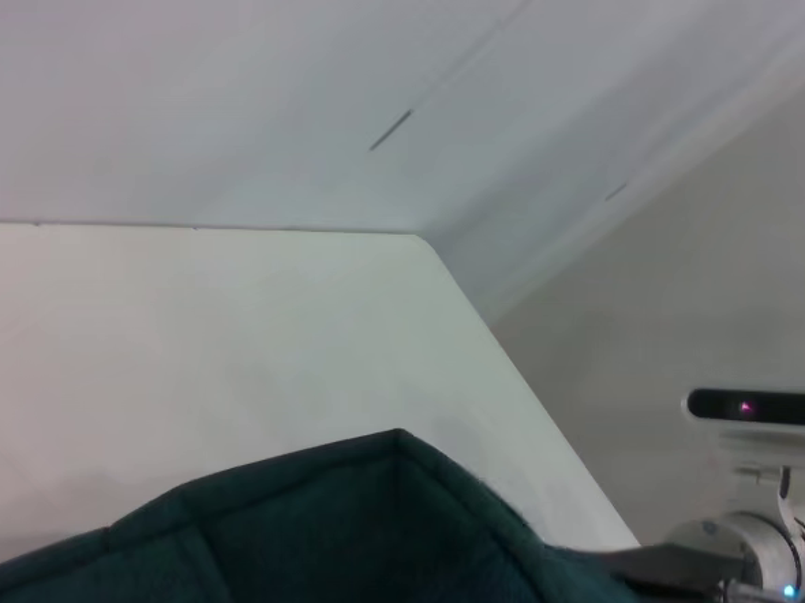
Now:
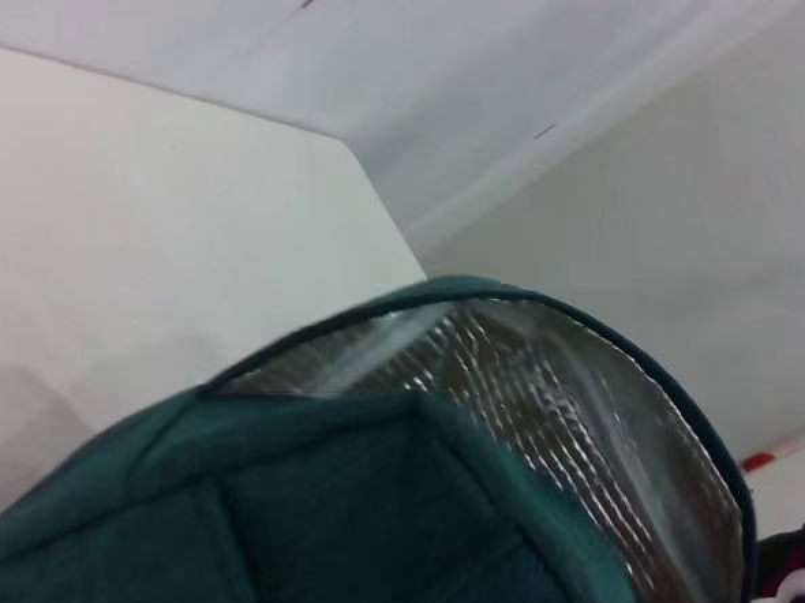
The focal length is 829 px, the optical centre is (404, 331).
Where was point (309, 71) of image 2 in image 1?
[378, 192]
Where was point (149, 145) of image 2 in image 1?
[247, 282]
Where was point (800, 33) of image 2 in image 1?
out of view
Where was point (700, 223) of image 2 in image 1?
[782, 262]
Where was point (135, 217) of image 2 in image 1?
[239, 349]
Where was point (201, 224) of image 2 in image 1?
[292, 344]
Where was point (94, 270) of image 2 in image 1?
[209, 403]
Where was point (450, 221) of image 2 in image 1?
[531, 279]
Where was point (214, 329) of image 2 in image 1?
[308, 437]
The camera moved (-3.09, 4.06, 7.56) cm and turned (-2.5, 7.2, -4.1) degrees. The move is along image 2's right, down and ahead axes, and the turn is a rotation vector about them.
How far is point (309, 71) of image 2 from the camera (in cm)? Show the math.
Same point in image 1: (378, 192)
Lens distortion: small
With the camera's turn undone = (378, 192) rotated by (2.5, -7.2, 4.1) degrees = (284, 147)
Parallax in y = 147 − 71 = 76 px
Pixels from centre = 147 − 331 = -184 px
Depth = (focal length × move down − pixels from centre × move ahead) / parallax = (829 × 4.06 − (-184) × 7.56) / 76 = (3365.74 − (-1391.04)) / 76 = 4756.78 / 76 = 62.6 cm
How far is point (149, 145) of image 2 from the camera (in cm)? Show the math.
Same point in image 1: (247, 282)
Lens distortion: small
With the camera's turn undone = (247, 282) rotated by (2.5, -7.2, 4.1) degrees = (141, 228)
Parallax in y = 228 − 145 = 83 px
Pixels from centre = 228 − 331 = -103 px
Depth = (focal length × move down − pixels from centre × move ahead) / parallax = (829 × 4.06 − (-103) × 7.56) / 83 = (3365.74 − (-778.68)) / 83 = 4144.42 / 83 = 49.9 cm
